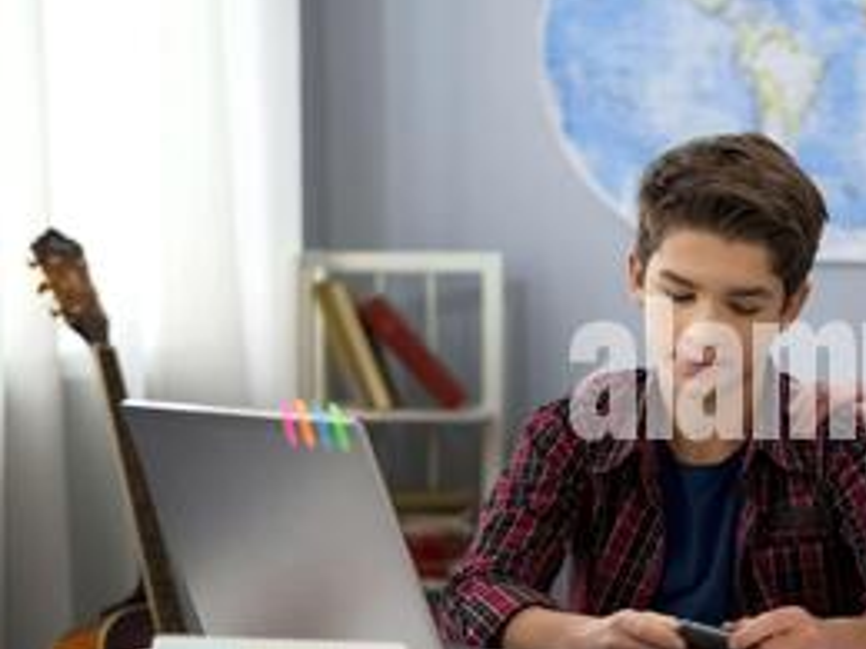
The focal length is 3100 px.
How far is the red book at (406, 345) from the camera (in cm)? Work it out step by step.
Opposite edges: (364, 299), (457, 408)
Real span ≈ 25.3 cm
Span in the image = √((457 - 364)² + (408 - 299)²) = 143 px
Depth = focal length × real span / span in the image = 3100 × 25.3 / 143 = 548.5 cm
